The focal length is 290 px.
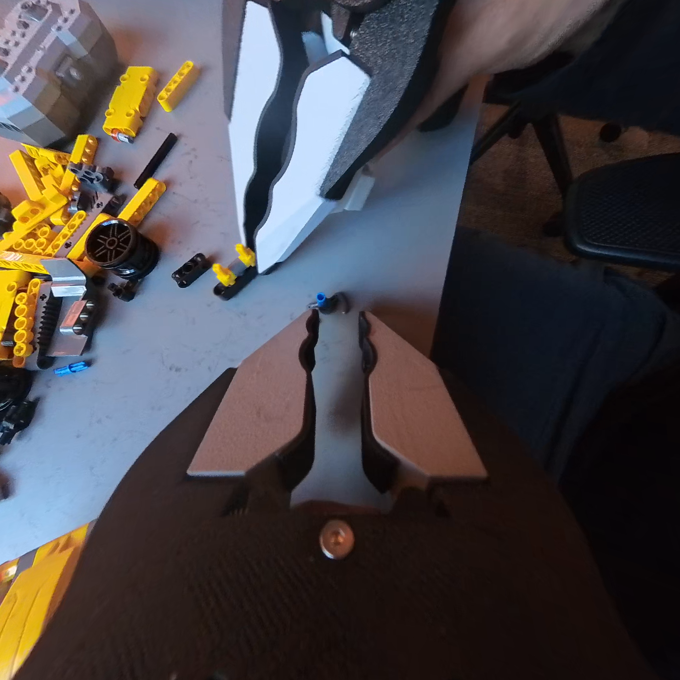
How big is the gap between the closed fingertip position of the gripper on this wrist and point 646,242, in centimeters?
21.6

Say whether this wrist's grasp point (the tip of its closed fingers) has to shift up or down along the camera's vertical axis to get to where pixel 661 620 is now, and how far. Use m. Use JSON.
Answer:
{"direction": "down", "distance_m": 0.141}

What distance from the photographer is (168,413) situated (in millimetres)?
157

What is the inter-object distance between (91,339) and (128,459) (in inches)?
3.01

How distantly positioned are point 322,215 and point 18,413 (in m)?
0.199

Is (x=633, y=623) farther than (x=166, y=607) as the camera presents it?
Yes

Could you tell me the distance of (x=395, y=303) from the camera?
0.523 feet

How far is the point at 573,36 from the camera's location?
0.123 m

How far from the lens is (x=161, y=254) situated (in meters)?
0.182

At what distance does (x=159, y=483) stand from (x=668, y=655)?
217 millimetres

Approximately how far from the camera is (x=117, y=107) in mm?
205

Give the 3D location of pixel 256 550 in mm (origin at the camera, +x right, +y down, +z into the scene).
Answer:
(-14, 36, 48)

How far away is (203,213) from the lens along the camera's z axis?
0.186 meters

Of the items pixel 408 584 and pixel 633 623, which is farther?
pixel 633 623

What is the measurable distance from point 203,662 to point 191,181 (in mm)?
231

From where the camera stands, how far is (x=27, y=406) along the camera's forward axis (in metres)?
0.162

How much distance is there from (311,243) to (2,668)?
20.3cm

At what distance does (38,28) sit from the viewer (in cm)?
18.7

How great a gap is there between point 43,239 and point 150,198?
72mm

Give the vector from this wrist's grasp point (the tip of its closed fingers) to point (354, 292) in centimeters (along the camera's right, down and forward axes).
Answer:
(0.9, -1.2, 1.1)

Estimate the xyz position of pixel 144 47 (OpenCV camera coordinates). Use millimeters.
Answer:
(-156, -234, 228)

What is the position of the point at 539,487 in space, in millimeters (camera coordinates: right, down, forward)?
(43, 32, 62)

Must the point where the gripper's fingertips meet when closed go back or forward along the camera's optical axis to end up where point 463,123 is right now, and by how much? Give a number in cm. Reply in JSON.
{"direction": "forward", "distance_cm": 3.0}

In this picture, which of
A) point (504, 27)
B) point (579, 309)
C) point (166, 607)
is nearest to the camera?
point (166, 607)

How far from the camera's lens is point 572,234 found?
0.207 metres

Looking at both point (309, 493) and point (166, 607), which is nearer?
point (166, 607)

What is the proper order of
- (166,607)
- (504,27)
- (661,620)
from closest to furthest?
(166,607) < (504,27) < (661,620)
